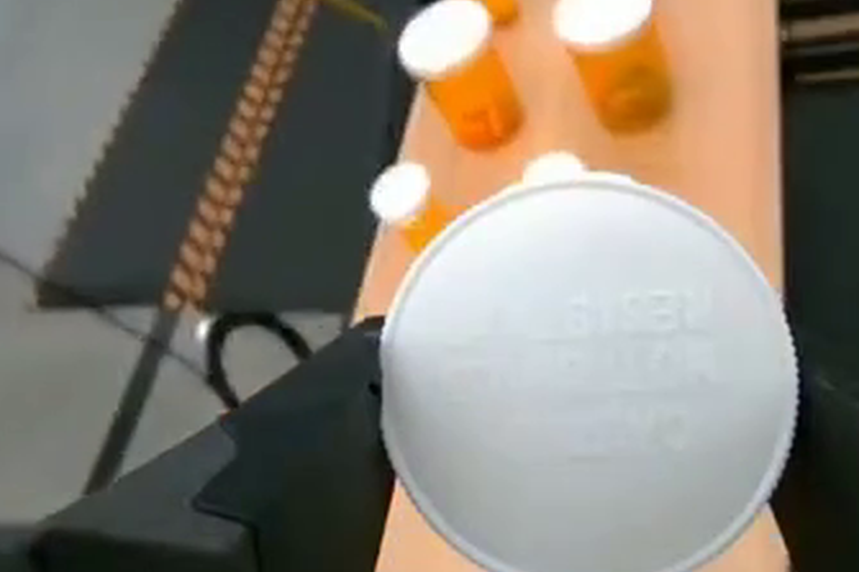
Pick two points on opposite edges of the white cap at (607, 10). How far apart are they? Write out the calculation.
Physical size ~ 4.4 cm
Edge pixels: (555, 10), (650, 10)
Size in pixels = 650 - 555 = 95 px
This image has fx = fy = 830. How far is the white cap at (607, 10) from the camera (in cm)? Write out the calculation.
Distance = focal length * physical size / size in pixels = 830 * 4.4 / 95 = 38.4 cm
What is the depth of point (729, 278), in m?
0.094
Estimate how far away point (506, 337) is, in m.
0.096
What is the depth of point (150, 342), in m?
1.873
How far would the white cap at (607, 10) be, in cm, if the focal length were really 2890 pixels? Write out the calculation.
Distance = focal length * physical size / size in pixels = 2890 * 4.4 / 95 = 133.9 cm
